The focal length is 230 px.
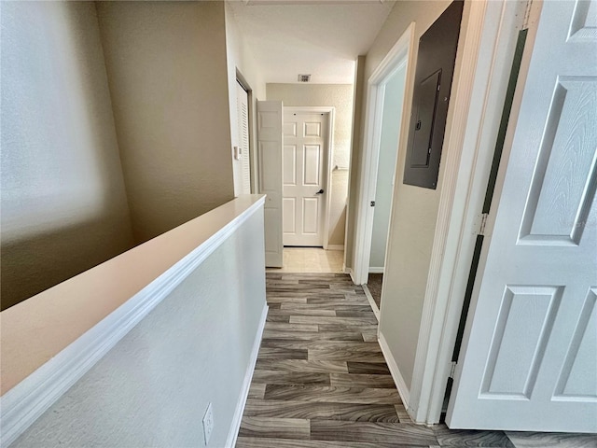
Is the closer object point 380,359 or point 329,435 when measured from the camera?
point 329,435

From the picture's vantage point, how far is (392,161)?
259 cm

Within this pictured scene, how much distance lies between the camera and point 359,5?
1.60m

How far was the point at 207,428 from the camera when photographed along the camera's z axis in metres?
0.82

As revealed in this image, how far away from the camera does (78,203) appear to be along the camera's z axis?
141 centimetres

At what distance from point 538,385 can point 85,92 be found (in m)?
2.92

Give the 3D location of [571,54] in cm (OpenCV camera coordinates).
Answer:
(89, -55, 76)

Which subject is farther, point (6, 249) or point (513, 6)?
point (6, 249)

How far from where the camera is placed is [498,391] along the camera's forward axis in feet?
3.58

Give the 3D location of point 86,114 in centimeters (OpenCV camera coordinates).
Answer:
(-134, -69, 146)

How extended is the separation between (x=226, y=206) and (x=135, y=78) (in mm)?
1218

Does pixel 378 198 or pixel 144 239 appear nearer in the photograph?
pixel 144 239

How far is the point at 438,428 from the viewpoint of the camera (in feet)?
3.86

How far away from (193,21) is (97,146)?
3.45ft

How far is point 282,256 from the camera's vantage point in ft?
9.78

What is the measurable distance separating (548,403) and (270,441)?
132cm

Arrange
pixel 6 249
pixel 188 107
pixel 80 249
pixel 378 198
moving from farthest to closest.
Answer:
pixel 378 198, pixel 188 107, pixel 80 249, pixel 6 249

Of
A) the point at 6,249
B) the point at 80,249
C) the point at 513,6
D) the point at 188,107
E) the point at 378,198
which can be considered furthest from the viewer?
the point at 378,198

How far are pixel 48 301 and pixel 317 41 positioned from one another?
2506 mm

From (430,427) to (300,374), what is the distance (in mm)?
722

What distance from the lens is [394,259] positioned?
152 cm

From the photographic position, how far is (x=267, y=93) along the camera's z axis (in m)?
3.21

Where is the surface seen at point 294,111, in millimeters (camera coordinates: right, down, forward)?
(-59, -1582, 3262)
